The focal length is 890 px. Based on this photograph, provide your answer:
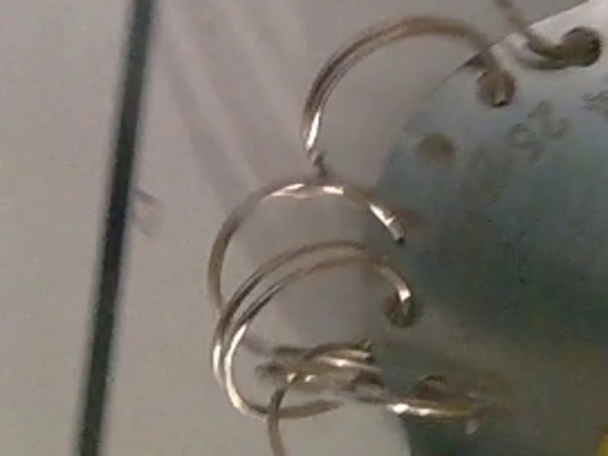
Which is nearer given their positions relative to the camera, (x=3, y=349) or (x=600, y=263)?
(x=600, y=263)

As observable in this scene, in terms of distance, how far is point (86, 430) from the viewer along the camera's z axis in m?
0.116

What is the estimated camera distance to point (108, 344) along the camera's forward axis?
11.5cm

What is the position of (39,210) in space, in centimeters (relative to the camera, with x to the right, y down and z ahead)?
(-3.6, -0.2, 11.9)

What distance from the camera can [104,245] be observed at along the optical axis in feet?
0.382

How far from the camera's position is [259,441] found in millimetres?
110

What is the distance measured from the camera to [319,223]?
0.109 metres

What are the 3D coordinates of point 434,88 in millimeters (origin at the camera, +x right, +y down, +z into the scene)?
(15, -17, 107)

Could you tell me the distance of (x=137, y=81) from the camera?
116 millimetres

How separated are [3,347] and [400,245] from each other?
56 millimetres

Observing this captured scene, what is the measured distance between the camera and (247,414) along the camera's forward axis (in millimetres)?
110

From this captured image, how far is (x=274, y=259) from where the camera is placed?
0.362 ft

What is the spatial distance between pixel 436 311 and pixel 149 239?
37 mm

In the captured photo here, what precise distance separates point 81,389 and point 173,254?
0.022 m

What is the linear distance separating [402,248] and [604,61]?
0.099 ft

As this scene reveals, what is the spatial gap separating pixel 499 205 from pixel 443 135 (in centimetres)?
1.0

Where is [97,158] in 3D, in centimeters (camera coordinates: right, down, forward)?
(-2.8, -0.9, 11.7)

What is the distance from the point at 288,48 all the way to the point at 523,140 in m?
0.031

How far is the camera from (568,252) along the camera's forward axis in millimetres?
100
